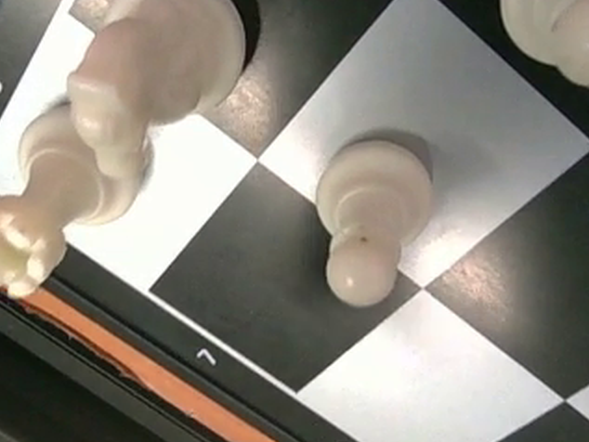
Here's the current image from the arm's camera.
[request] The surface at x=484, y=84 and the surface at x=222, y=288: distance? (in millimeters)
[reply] Roughly 51 millimeters.
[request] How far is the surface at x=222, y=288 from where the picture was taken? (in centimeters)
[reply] Roughly 11.7 centimeters.
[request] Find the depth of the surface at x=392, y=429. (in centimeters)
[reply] Roughly 12.7 centimeters.
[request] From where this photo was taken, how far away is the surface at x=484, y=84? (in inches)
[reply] Roughly 3.7 inches.
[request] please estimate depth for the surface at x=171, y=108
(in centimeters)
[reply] Roughly 8.4 centimeters.
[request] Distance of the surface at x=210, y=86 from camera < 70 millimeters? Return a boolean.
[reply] False
